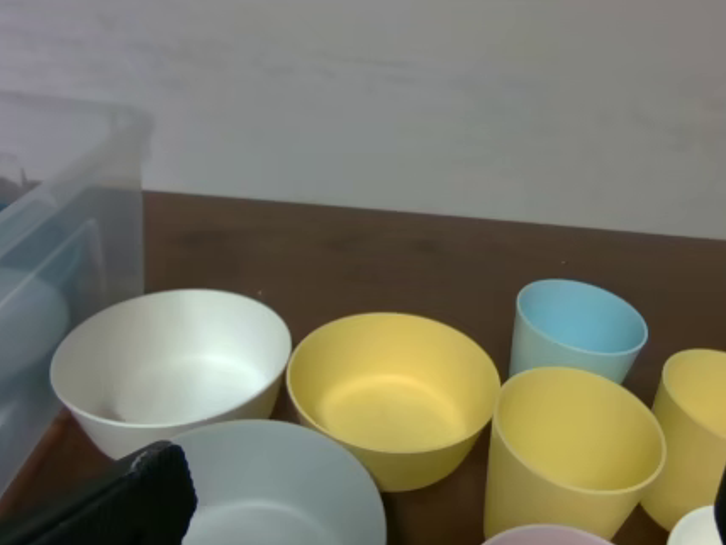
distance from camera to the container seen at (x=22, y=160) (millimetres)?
352 millimeters.

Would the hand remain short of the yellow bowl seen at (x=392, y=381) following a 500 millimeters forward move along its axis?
No.

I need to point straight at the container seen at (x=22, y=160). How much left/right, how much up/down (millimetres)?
276 millimeters to the left, then 3 millimeters up.

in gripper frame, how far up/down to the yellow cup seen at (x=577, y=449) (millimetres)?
119 millimeters down.

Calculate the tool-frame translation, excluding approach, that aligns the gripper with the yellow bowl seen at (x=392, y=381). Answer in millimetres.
37 millimeters to the left, then 134 millimeters down.

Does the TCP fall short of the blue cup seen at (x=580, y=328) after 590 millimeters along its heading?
No.

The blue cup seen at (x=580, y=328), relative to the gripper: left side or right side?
Right.

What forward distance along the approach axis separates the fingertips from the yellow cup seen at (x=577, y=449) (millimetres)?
153 millimeters.

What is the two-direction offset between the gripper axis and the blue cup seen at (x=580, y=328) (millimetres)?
85 millimeters to the right, then 96 millimeters down.

